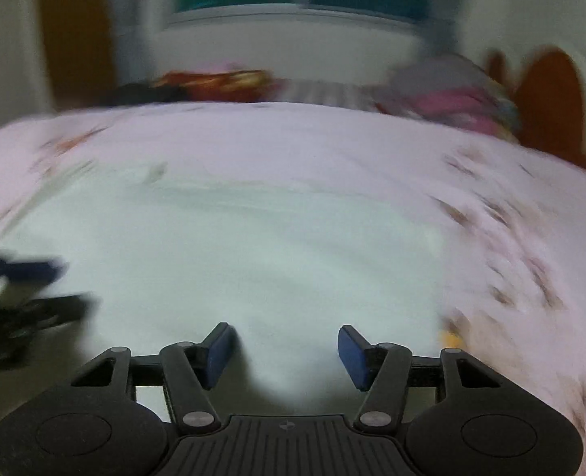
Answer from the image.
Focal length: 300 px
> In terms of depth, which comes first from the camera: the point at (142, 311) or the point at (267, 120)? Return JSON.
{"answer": "point at (142, 311)"}
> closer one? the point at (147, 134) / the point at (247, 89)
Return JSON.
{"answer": "point at (147, 134)"}
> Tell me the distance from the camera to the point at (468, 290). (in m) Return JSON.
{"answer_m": 0.199}
